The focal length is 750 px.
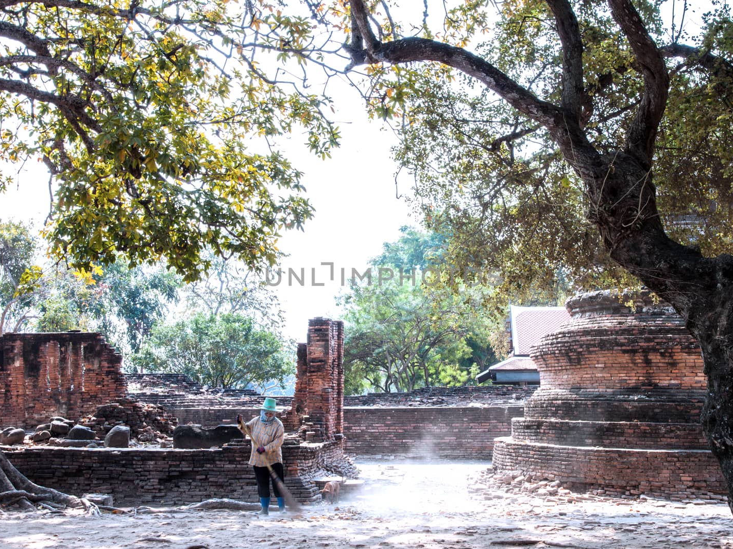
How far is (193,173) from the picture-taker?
29.2 feet

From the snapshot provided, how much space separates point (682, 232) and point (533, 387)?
1427 cm

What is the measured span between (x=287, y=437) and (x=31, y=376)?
7.26 meters

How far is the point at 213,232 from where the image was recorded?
347 inches

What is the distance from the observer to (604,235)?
19.6 feet

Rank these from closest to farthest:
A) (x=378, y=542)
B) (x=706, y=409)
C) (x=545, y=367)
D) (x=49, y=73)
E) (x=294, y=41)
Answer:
(x=706, y=409) < (x=378, y=542) < (x=294, y=41) < (x=49, y=73) < (x=545, y=367)

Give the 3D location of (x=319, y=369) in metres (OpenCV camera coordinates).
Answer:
(-0.85, 1.70, 13.51)

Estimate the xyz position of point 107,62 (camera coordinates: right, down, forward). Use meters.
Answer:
(-2.99, -2.46, 8.73)

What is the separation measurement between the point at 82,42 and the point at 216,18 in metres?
1.78

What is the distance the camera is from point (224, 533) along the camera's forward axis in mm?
6555

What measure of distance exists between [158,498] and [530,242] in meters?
6.05

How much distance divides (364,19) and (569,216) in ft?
13.5

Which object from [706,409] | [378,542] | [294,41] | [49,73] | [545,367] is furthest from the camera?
[545,367]

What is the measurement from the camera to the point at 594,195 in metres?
6.02

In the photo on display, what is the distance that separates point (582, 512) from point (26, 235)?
2522 centimetres

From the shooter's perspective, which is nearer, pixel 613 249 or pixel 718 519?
pixel 613 249

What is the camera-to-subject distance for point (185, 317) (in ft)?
115

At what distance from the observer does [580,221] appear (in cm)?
943

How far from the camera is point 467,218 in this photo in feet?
33.0

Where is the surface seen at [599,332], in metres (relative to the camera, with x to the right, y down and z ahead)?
(3.78, 0.94, 12.09)

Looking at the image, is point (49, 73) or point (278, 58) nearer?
point (278, 58)

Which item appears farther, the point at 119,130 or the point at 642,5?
the point at 642,5

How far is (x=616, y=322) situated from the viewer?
12.1 meters
